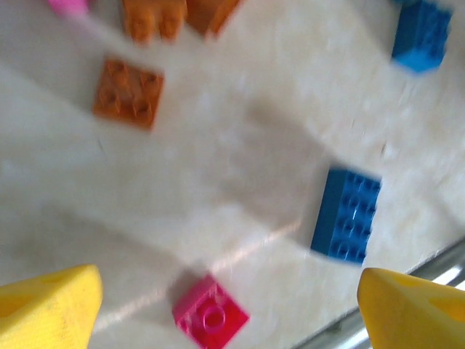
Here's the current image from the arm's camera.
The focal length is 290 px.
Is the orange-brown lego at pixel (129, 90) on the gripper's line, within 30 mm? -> No.
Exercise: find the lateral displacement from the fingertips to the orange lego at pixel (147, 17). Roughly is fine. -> 42 mm to the left.
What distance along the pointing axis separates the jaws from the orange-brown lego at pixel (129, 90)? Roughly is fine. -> 82 mm.
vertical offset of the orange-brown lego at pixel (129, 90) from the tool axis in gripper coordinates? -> 47 mm up.
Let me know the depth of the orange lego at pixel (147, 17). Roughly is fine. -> 144 mm.
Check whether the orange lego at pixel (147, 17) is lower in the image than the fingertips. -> No.
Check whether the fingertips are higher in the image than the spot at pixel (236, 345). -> Yes.
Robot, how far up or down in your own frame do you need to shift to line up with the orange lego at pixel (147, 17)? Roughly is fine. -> 81 mm up.
